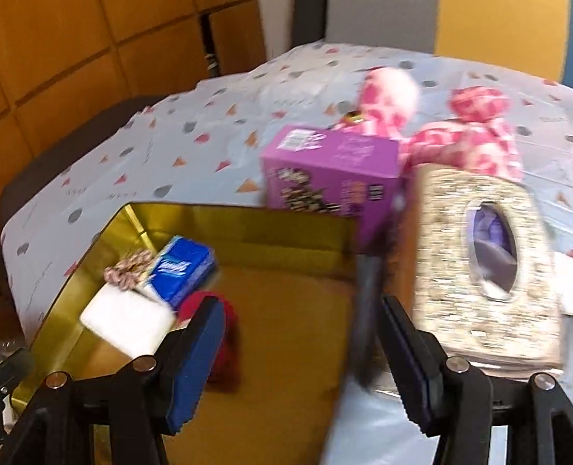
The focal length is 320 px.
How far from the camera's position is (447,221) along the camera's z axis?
0.189 m

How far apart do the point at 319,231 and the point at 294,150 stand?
0.261 feet

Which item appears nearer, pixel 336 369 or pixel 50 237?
pixel 336 369

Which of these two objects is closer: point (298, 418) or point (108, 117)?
point (298, 418)

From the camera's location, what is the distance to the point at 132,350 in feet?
0.789

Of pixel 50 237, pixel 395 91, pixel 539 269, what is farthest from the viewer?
pixel 50 237

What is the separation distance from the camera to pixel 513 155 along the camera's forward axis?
0.865ft

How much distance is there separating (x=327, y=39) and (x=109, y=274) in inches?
38.25

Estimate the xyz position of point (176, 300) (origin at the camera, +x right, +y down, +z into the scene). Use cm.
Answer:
(-10.1, 6.3, 27.6)

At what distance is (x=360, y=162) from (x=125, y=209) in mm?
271

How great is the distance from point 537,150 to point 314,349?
1.578 feet

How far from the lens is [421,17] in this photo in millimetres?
685

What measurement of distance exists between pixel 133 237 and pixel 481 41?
36.01 inches

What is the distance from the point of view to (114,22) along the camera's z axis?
749mm

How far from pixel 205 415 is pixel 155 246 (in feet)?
0.698

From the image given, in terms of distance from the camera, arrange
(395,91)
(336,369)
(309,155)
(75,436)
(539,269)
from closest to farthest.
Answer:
1. (75,436)
2. (539,269)
3. (336,369)
4. (309,155)
5. (395,91)

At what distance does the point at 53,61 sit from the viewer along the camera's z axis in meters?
0.642

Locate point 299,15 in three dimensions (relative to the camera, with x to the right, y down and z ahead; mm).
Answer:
(40, -803, 975)

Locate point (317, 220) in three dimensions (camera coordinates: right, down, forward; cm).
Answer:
(2.8, -1.1, 28.9)

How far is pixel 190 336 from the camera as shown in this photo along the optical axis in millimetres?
92

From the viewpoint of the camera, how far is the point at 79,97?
0.768 meters

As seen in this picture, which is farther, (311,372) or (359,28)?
(359,28)

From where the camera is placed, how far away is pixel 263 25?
1288mm
